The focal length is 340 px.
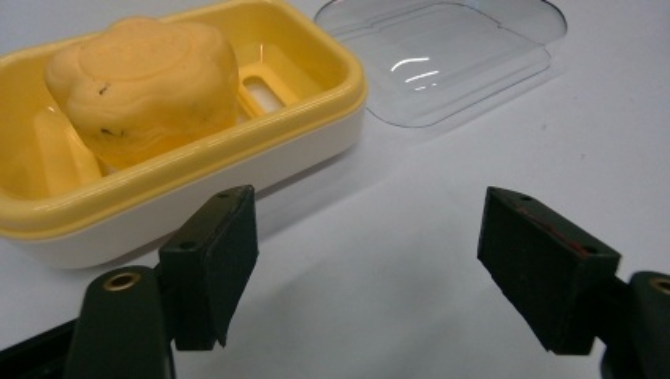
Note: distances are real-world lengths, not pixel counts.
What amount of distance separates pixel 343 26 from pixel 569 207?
0.552 ft

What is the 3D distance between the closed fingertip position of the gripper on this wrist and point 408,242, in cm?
2.5

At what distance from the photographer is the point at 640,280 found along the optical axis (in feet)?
0.20

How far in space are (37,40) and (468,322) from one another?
27.4 cm

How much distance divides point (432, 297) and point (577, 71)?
17.4 centimetres

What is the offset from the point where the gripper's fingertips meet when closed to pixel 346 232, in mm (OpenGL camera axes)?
(-5, -9, -15)

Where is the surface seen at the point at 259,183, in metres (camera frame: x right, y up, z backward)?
(-0.028, 0.002, -0.126)

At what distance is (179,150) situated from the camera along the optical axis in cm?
10.2

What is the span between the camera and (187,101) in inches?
4.36

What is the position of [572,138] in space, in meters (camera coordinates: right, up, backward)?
(0.114, 0.025, -0.164)

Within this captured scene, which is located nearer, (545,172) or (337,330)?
(337,330)

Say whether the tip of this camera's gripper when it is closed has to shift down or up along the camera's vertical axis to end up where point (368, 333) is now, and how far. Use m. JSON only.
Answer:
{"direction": "down", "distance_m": 0.037}

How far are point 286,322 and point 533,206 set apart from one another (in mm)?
78

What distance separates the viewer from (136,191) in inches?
3.86

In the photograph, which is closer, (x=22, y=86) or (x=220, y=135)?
(x=220, y=135)

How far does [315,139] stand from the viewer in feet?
0.41

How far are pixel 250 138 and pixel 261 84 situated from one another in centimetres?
7.3

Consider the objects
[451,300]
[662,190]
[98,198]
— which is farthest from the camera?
[662,190]

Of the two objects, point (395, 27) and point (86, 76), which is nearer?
point (86, 76)

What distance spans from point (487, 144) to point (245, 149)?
11.1 cm

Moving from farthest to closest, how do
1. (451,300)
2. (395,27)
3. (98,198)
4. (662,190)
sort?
(395,27) > (662,190) > (451,300) > (98,198)

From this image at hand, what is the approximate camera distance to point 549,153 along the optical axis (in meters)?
0.16

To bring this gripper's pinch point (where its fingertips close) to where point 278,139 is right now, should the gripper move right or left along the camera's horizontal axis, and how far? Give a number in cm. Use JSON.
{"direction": "left", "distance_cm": 2.9}

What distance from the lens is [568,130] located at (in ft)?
0.55

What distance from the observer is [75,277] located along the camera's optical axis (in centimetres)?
11.5

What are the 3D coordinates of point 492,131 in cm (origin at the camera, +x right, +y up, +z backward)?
(7.6, 2.8, -16.5)

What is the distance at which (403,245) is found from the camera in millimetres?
126
